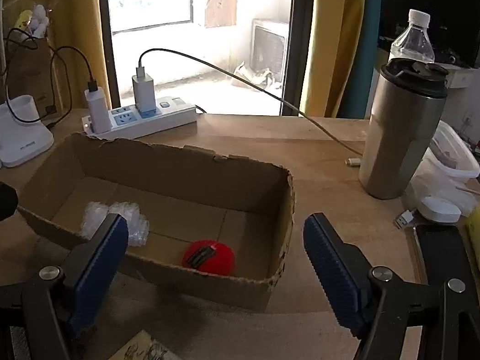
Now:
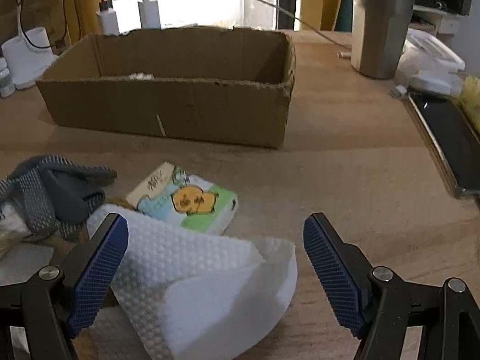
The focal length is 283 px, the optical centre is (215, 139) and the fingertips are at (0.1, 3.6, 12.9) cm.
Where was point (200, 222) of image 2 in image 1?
out of view
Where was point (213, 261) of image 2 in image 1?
out of view
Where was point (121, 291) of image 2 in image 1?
out of view
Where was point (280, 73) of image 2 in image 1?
[275, 211]
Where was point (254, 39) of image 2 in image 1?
[251, 172]
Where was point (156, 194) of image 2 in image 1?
out of view
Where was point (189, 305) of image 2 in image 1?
out of view
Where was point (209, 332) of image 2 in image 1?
out of view
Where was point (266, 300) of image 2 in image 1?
out of view
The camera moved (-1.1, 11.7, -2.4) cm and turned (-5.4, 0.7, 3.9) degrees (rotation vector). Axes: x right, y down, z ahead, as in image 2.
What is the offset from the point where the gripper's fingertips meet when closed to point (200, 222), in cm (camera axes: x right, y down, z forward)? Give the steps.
In image 1: out of view, so can't triangulate
Depth by eye ≈ 16.5 cm
Right of the camera ≈ -0.9 cm
Down from the camera ≈ 5.0 cm
Offset = (right, down, depth) − fingertips = (-0.9, 5.0, 16.5) − (0.1, 3.6, 12.9) = (-1.0, 1.4, 3.6) cm
Between the fingers? no
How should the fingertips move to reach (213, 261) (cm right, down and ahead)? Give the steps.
In image 1: out of view, so can't triangulate
Depth by eye ≈ 13.3 cm
Right of the camera ≈ -0.1 cm
Down from the camera ≈ 6.1 cm
Offset = (right, down, depth) − fingertips = (-0.1, 6.1, 13.3) − (0.1, 3.6, 12.9) = (-0.2, 2.5, 0.4) cm
Between the fingers? no
